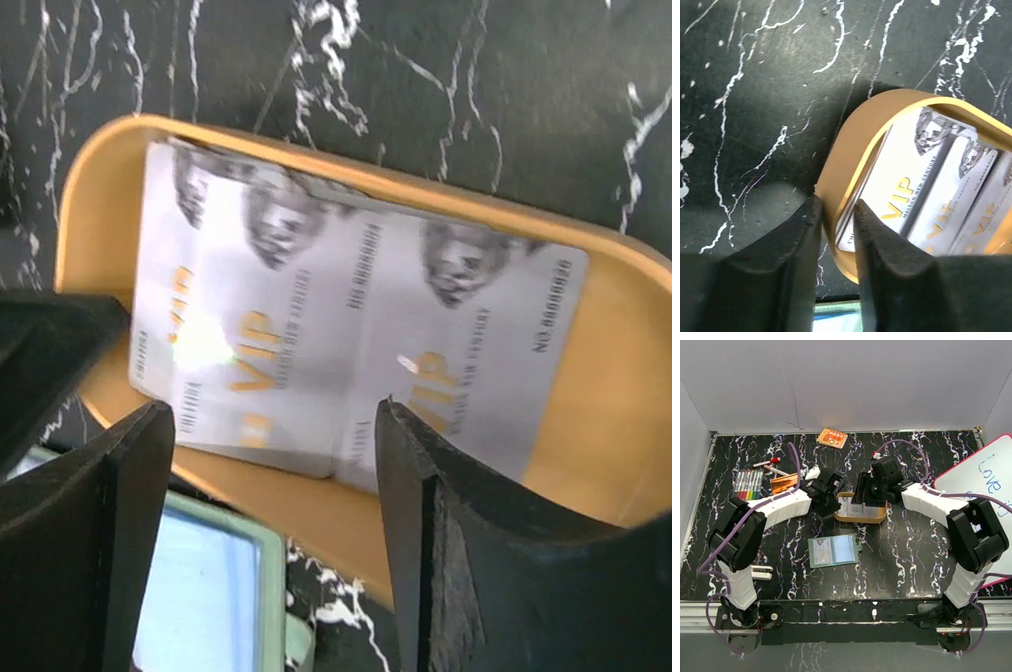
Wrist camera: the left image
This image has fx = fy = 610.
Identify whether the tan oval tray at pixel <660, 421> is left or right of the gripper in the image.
Confirmed: right.

